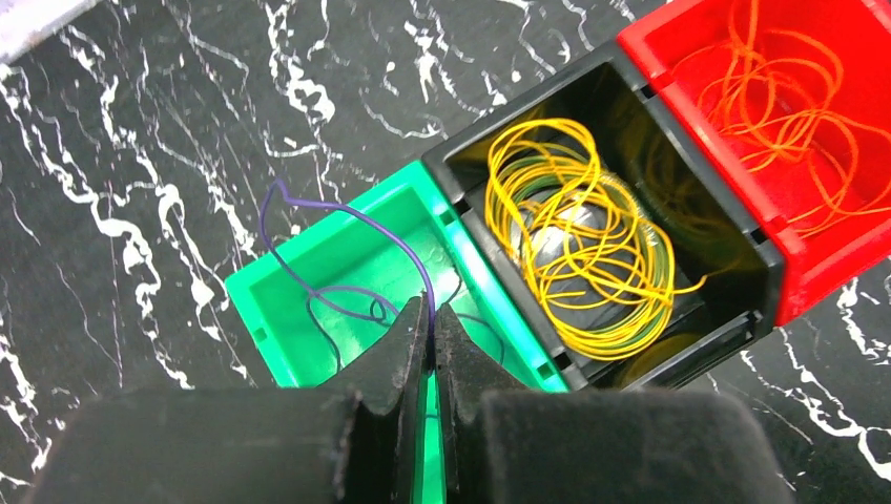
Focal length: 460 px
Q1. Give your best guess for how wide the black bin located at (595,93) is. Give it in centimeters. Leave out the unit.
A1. 11.8

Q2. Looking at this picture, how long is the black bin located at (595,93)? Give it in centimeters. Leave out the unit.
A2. 18.3

